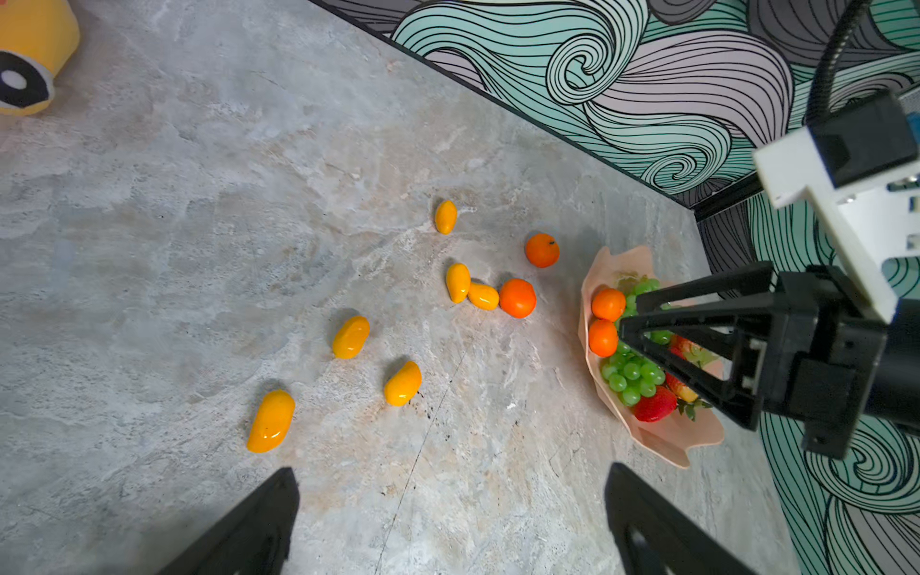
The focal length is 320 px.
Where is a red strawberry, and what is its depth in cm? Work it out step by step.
Pixel: (656, 406)
Edges: (637, 418), (673, 393)
Apparent size = sqrt((673 - 637)^2 + (418 - 393)^2) = 44 px
Real size ≈ 5.0 cm
Depth = focal length * real size / apparent size = 320 * 5.0 / 44 = 36.4 cm
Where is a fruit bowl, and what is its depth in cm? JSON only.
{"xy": [675, 434], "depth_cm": 38.0}
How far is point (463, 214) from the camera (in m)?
0.39
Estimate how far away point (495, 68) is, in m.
0.49
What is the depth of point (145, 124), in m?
0.26
